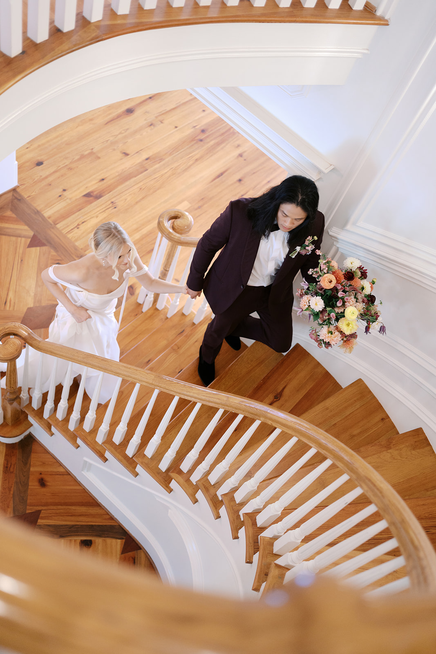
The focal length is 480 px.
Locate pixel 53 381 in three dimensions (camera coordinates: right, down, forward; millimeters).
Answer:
(-1056, 353, 3068)

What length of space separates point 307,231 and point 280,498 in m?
1.42

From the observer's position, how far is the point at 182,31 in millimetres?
2104

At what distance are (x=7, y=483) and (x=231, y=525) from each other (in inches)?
80.4

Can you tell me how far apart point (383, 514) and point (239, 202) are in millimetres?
1828

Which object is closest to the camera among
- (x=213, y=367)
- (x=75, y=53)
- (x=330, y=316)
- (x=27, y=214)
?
(x=75, y=53)

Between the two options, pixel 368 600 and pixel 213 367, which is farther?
pixel 213 367

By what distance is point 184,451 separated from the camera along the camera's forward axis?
2.88m

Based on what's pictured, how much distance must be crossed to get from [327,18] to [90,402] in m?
2.77

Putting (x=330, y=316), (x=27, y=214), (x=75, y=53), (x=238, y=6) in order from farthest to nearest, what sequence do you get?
1. (x=27, y=214)
2. (x=330, y=316)
3. (x=238, y=6)
4. (x=75, y=53)

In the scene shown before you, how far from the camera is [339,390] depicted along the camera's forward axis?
3297mm

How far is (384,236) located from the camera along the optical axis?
288 centimetres

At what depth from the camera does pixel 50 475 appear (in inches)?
144

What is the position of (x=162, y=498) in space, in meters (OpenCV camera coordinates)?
(-0.34, 1.06, 2.95)

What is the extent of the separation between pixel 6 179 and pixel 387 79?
363 cm

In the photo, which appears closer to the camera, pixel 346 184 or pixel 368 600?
pixel 368 600

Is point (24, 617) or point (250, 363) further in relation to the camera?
point (250, 363)

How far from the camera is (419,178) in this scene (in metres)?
2.64

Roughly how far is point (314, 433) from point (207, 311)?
7.93 ft

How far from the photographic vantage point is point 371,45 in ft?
8.46

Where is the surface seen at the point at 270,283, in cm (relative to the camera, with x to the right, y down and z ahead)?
(33, -27, 297)

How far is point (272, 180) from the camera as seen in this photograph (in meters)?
5.50

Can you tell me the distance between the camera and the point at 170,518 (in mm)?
3002
